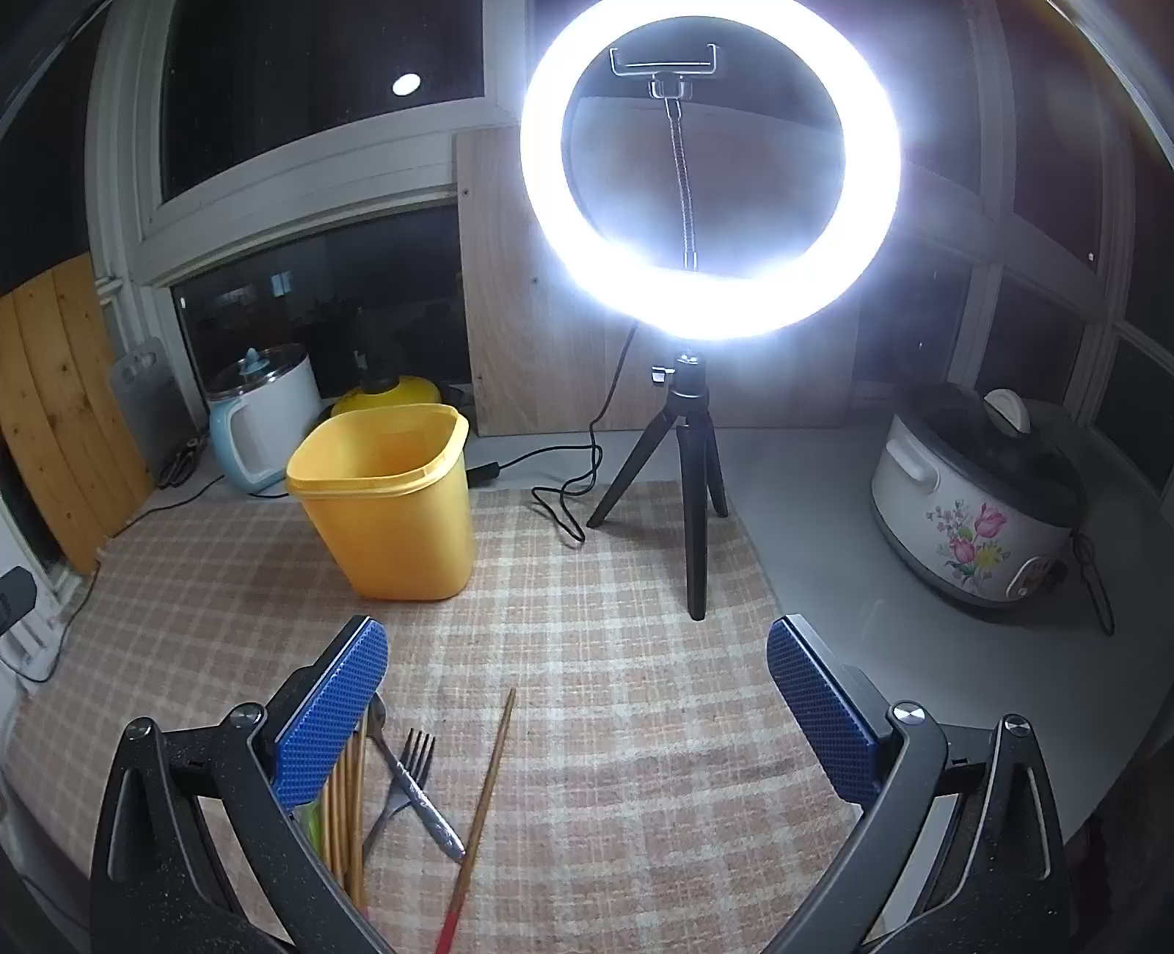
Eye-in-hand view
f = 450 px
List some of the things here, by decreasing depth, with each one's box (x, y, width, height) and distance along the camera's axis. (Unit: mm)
- wooden board: [456, 127, 402, 309], 553 mm
- white electric kettle: [208, 344, 114, 149], 469 mm
- yellow plastic container: [287, 404, 188, 197], 286 mm
- ring light: [521, 0, 380, 341], 276 mm
- metal fork: [363, 694, 73, 168], 260 mm
- wooden chopstick: [336, 735, 18, 155], 223 mm

